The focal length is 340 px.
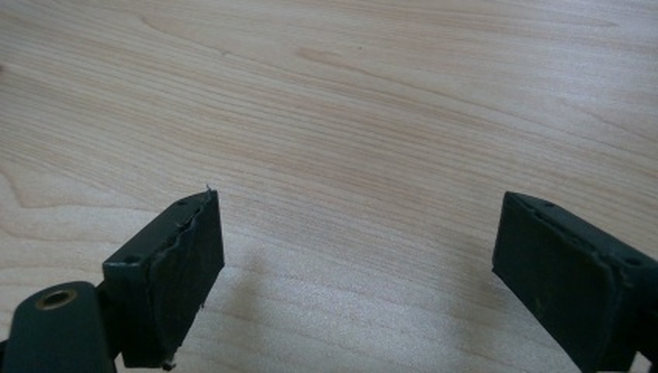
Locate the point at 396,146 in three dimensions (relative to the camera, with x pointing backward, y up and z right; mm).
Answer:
(-134, 16, 27)

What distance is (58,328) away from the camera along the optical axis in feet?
0.169

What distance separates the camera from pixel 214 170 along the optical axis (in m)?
0.131

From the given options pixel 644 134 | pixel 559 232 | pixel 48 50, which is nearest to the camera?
pixel 559 232

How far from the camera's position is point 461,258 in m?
0.111

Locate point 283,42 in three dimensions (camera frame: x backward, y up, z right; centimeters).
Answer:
(-16.5, 7.0, -2.2)

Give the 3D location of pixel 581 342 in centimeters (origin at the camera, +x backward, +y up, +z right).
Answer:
(-6.6, -3.1, 5.0)

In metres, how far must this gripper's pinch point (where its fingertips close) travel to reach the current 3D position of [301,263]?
0.026

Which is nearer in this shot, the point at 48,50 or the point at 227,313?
the point at 227,313

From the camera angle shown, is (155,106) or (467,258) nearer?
(467,258)

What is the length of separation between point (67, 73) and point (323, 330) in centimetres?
16.8

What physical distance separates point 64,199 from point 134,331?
94 mm

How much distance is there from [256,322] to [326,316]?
0.022 meters

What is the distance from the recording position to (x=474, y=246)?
0.371 feet

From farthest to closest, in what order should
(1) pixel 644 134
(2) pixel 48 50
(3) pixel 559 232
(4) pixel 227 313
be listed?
(2) pixel 48 50, (1) pixel 644 134, (4) pixel 227 313, (3) pixel 559 232

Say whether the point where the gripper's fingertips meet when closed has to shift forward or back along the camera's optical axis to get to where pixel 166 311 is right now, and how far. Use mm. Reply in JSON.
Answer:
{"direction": "back", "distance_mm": 47}

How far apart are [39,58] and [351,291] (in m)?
0.189

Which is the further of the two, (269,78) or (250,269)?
(269,78)

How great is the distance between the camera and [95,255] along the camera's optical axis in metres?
0.116

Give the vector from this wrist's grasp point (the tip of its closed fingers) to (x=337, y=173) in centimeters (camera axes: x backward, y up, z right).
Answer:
(-1.6, 1.1, -0.5)

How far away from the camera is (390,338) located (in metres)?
0.101

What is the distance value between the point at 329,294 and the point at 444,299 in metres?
0.036

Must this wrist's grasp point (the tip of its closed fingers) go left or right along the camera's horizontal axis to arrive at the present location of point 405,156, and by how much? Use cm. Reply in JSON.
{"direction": "right", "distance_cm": 2.1}

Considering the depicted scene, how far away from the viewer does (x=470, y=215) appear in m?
0.119

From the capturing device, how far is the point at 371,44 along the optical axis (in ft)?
0.532

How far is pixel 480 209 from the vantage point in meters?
0.120
